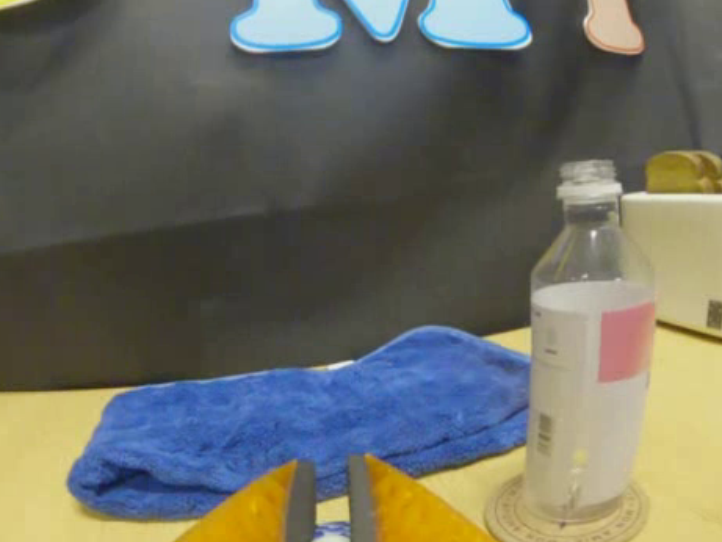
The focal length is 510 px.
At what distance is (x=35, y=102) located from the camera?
0.435 m

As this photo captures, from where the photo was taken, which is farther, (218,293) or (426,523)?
(218,293)

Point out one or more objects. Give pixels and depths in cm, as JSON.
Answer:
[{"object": "bottle", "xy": [589, 375], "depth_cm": 20.8}]

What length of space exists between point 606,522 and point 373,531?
0.208 metres

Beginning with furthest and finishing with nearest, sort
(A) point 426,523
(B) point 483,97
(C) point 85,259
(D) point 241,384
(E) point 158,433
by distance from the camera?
1. (B) point 483,97
2. (C) point 85,259
3. (D) point 241,384
4. (E) point 158,433
5. (A) point 426,523

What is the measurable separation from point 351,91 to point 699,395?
48.7cm

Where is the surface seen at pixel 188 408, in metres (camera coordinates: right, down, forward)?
(-0.143, 0.133, 0.390)

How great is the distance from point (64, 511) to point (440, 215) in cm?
49.0

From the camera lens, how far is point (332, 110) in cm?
51.3

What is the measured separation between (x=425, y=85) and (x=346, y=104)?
96mm

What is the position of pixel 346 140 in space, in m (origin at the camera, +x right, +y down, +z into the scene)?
(-0.014, -0.159, 0.521)

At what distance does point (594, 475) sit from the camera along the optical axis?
8.51 inches

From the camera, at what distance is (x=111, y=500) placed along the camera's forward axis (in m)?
0.265

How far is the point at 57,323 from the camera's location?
48.3 cm

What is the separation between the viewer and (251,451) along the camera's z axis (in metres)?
0.320

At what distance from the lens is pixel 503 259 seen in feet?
1.907

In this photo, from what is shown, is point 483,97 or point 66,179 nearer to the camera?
point 66,179

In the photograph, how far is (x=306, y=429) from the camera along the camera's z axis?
0.343 m
